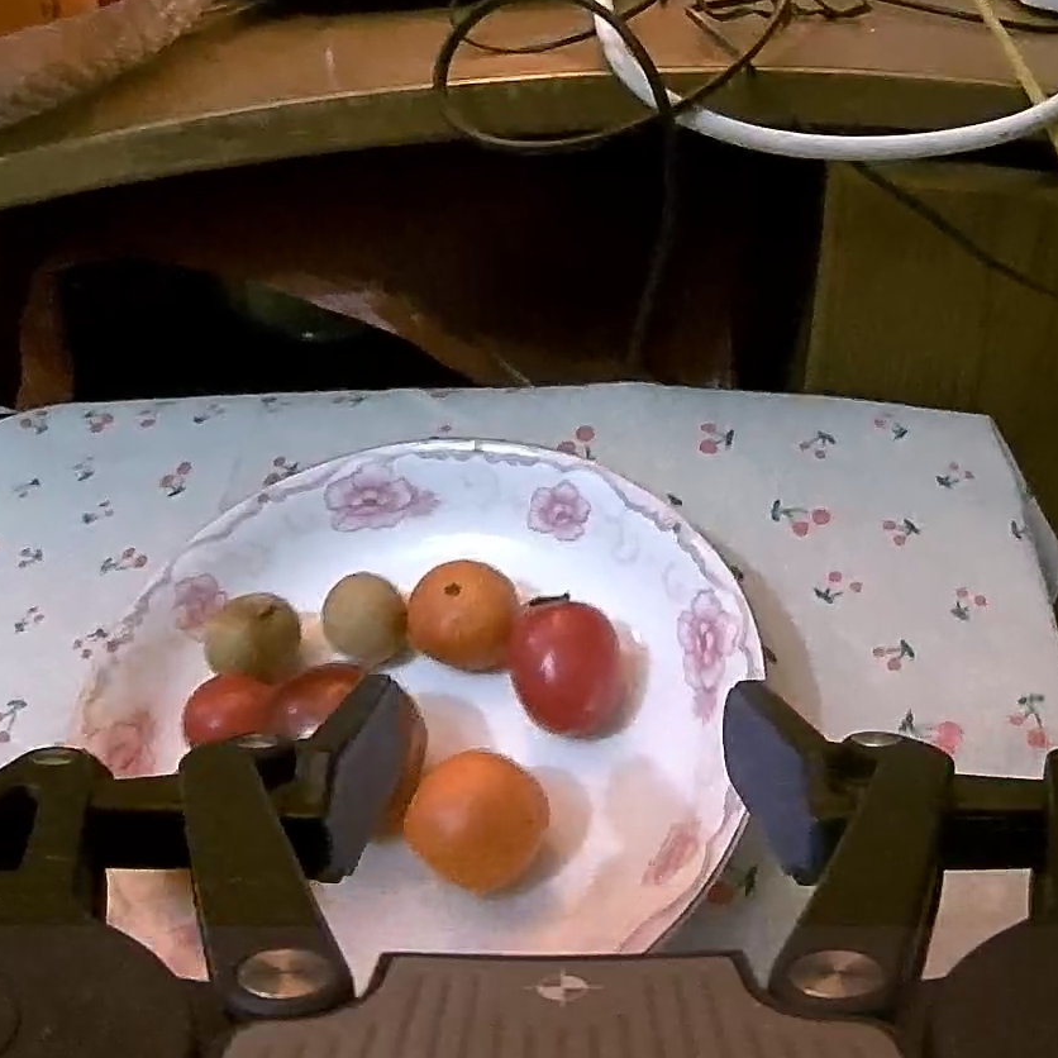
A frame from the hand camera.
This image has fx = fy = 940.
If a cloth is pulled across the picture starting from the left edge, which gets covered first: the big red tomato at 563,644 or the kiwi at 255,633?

the kiwi

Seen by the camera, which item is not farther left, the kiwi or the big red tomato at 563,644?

the big red tomato

